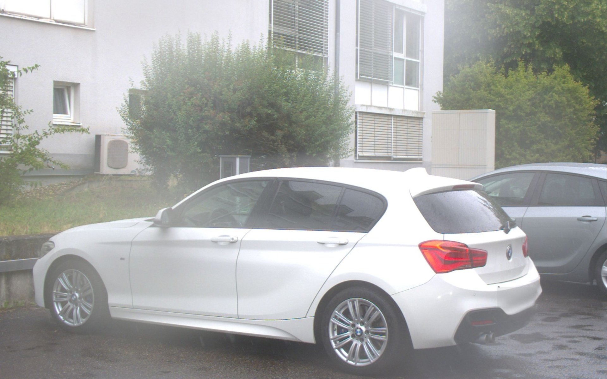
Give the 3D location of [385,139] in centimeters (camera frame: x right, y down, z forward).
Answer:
(229, -126, 2938)

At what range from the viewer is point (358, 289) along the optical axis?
25.7ft

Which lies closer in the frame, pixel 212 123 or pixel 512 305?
pixel 512 305

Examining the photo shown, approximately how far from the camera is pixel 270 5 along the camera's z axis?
24.2 m

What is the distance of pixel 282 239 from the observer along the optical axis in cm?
789

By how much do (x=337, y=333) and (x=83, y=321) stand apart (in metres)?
2.41

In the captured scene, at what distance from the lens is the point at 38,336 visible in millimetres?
8928

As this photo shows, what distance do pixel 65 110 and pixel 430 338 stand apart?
13.2 m

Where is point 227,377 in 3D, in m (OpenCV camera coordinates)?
(-0.55, 1.41, 8.00)

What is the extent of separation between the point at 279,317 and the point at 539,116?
20358 mm

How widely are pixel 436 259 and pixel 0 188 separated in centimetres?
871

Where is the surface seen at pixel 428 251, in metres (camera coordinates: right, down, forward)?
(0.87, 0.45, 7.40)

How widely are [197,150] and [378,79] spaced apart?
47.9ft

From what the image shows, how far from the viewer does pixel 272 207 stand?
786cm

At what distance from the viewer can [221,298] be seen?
8.16 m

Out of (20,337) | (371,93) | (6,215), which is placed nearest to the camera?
(20,337)

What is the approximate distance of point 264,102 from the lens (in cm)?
1548

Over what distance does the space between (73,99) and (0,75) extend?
14.7 ft

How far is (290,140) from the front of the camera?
52.3 ft

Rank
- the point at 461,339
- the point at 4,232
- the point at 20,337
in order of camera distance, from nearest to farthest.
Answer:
1. the point at 461,339
2. the point at 20,337
3. the point at 4,232

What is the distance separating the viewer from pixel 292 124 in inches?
620

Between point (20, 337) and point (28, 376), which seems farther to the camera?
point (20, 337)

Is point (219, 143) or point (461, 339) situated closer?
point (461, 339)
